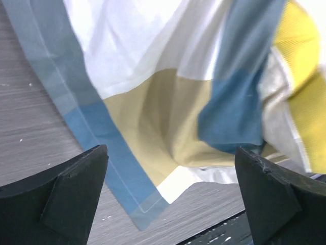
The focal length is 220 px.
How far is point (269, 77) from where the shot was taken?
194mm

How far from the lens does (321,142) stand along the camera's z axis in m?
0.182

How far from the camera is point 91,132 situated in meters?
0.309

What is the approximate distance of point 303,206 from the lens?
0.069 m

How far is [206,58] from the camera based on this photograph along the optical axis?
20.0 cm

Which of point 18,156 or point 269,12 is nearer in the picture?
point 269,12

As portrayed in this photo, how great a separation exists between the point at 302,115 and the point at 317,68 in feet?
0.142

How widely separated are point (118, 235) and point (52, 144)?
0.528ft

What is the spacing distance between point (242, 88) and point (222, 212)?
28.7 cm

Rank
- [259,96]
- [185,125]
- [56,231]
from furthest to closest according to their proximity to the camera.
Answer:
[185,125], [259,96], [56,231]

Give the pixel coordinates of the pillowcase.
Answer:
(152, 112)

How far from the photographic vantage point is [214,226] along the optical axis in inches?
15.63

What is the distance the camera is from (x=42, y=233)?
0.257 feet

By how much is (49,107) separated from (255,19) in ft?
0.879

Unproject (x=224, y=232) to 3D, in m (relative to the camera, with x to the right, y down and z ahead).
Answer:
(0.116, 0.206, 0.405)

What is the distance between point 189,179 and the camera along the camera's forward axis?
383mm

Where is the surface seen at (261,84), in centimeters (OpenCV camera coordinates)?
(9.2, -3.5, 20.2)

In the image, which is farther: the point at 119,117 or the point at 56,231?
the point at 119,117
